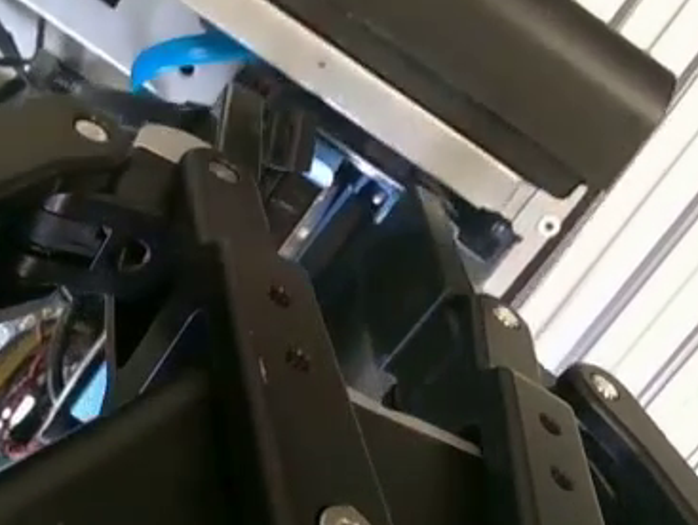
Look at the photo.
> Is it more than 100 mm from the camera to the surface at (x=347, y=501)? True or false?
False.
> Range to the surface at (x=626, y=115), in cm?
Around 16 cm.
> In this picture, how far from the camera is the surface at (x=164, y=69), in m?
Around 0.17 m.
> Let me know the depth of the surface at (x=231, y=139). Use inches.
Around 5 in.
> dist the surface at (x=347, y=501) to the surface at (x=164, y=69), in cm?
Around 13 cm.
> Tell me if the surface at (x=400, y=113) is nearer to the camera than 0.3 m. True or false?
True.
